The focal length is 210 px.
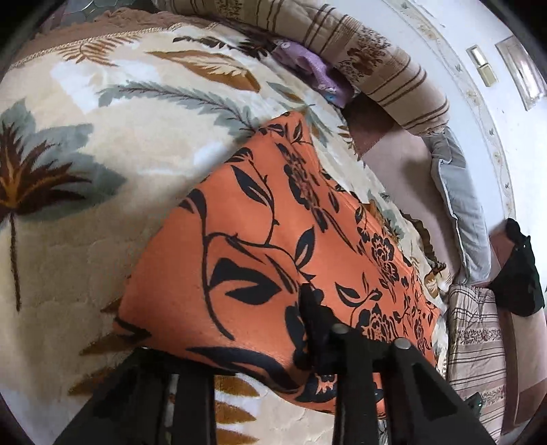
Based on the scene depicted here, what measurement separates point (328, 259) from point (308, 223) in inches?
1.21

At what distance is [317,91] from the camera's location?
0.371 metres

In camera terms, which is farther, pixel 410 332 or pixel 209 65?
pixel 410 332

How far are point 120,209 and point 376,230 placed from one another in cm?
28.3

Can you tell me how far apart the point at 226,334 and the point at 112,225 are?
0.079m

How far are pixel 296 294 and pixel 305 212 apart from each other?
0.069 m

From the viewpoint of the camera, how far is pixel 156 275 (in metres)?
0.062

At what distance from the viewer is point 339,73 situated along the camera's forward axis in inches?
13.13

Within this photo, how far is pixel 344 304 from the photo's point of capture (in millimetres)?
143

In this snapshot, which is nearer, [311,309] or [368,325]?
[311,309]

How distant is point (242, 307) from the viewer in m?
0.068

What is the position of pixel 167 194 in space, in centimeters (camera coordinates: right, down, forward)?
(-6.3, -2.4, 11.2)

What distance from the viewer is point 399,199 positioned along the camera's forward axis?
49.0 centimetres

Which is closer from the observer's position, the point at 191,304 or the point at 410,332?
the point at 191,304

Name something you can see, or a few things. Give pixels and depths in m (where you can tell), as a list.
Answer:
- cream leaf-patterned blanket (103,144): 0.091 m
- grey pillow (462,212)
- striped cushion (479,342)
- purple garment (308,68): 0.314 m
- striped bolster (376,65)

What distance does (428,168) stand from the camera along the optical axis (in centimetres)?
43.9

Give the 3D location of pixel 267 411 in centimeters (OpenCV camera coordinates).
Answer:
(-0.4, 10.7, 9.3)

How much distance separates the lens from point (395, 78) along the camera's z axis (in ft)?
0.832
